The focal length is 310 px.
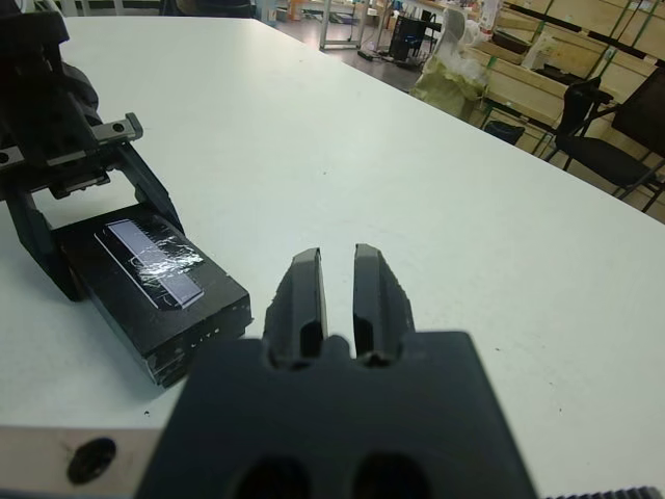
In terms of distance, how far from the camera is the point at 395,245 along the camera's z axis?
10.81 inches

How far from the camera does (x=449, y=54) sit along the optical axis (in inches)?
82.88

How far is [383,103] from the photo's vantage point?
55.9cm

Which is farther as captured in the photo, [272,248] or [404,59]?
[404,59]

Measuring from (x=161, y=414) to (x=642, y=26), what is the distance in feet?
9.208

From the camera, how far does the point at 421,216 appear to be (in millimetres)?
317

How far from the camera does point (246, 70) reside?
53.1 cm

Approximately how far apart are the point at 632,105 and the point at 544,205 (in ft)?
6.628

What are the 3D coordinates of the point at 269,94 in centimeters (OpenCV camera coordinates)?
(-11.3, -26.5, 47.3)

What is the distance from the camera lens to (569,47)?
206.3cm

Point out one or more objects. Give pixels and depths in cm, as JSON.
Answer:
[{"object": "closed box", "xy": [198, 317], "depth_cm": 15.3}]

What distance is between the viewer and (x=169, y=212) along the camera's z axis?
0.672ft

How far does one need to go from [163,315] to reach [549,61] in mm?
2979

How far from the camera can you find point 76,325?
16.8 centimetres

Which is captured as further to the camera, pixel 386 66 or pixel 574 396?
pixel 386 66

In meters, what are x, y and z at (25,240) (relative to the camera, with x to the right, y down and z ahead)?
(-0.177, -0.014, 0.167)

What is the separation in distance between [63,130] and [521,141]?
2.706 meters

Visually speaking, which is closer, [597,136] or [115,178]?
[115,178]
